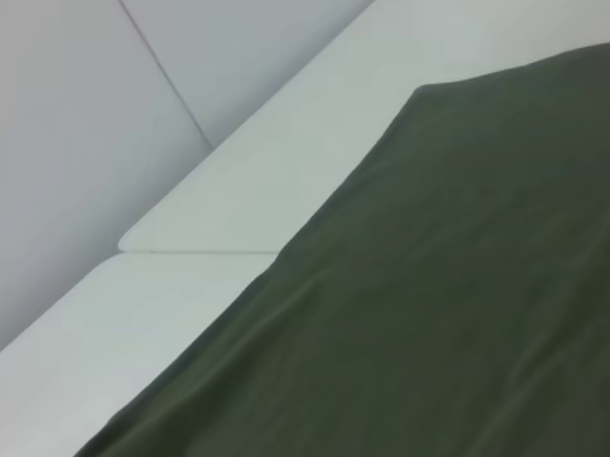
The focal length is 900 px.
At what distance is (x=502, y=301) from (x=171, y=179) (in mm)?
559

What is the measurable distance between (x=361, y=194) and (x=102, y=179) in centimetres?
34.7

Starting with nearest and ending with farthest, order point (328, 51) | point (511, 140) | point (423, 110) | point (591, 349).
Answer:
point (591, 349)
point (511, 140)
point (423, 110)
point (328, 51)

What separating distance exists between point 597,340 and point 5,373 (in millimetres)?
512

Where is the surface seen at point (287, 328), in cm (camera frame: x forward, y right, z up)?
(57.2, -1.1, -6.4)

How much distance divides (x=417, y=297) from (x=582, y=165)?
0.432 ft

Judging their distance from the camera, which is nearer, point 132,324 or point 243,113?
point 132,324

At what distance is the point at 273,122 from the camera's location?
0.946 m

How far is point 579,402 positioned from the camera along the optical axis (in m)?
0.397

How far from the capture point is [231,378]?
556mm

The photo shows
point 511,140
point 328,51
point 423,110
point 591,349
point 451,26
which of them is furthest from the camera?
point 328,51

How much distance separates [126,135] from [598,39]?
46.9 centimetres

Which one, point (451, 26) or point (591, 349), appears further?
point (451, 26)

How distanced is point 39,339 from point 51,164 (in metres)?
0.195

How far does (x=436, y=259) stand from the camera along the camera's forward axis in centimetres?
55.1

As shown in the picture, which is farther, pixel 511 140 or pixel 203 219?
pixel 203 219

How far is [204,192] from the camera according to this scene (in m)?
0.875

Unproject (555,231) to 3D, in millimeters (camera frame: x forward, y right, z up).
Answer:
(515, 139, -2)

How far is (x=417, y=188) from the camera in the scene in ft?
2.122

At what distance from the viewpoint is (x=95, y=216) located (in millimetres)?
922

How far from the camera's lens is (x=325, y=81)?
38.00 inches

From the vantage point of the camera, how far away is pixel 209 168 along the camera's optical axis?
0.929 metres

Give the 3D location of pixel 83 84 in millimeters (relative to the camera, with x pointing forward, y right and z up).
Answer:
(901, -221, 143)
